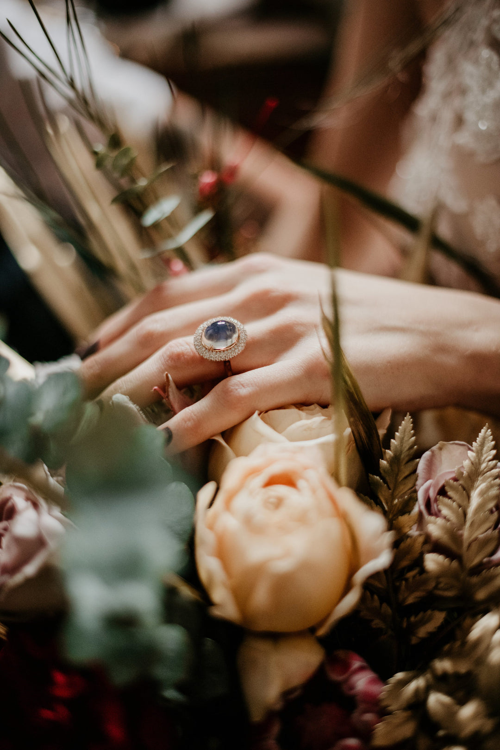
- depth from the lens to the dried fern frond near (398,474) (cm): 20
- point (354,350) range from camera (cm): 28
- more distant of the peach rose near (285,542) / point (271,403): point (271,403)
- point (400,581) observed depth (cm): 19
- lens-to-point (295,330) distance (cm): 29
